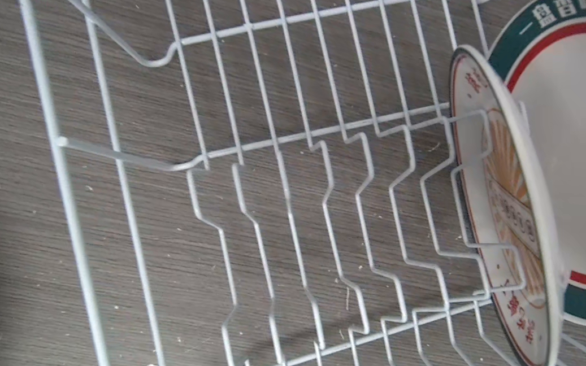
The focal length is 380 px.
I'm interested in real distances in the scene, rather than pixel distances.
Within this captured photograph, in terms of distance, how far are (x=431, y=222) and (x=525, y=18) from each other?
0.465 ft

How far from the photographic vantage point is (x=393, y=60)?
309mm

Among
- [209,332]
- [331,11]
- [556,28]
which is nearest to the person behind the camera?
[556,28]

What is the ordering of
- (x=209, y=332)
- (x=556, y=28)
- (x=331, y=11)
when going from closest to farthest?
(x=556, y=28), (x=209, y=332), (x=331, y=11)

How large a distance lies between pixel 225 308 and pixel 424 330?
0.158 m

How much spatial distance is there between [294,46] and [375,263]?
0.562 ft

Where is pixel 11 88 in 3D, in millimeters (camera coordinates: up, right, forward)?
(61, -203, 311)

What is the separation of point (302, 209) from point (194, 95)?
11.5 cm

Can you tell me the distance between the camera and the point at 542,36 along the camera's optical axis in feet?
0.691

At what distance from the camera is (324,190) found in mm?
298

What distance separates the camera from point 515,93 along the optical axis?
0.747 ft

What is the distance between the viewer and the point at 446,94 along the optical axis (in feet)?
1.009

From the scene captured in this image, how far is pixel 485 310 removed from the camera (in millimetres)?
286

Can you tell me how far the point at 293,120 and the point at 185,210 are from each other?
4.11 inches

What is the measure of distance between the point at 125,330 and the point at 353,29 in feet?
0.904

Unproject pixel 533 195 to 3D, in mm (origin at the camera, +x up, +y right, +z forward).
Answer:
(-5, 97, 144)

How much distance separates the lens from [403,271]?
0.290 m

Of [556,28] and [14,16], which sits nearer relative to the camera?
[556,28]

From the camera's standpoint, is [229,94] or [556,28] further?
[229,94]

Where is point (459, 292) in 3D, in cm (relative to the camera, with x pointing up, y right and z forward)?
(-8.3, 13.6, 28.7)

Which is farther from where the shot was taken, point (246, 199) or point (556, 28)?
point (246, 199)

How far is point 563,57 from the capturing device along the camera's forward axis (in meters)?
0.203

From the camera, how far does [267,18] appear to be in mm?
316
